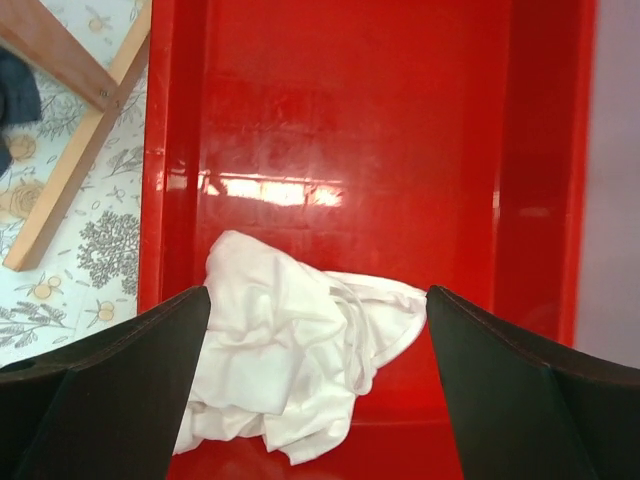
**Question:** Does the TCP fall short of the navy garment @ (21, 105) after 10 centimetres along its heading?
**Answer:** yes

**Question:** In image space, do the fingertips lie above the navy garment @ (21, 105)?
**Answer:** No.

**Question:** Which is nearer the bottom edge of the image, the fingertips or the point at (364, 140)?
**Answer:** The fingertips are closer to the bottom edge than the point at (364, 140).

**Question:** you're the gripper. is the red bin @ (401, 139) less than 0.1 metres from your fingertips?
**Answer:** no

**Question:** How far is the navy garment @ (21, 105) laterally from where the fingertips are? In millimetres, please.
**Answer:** 212 millimetres to the left, approximately.

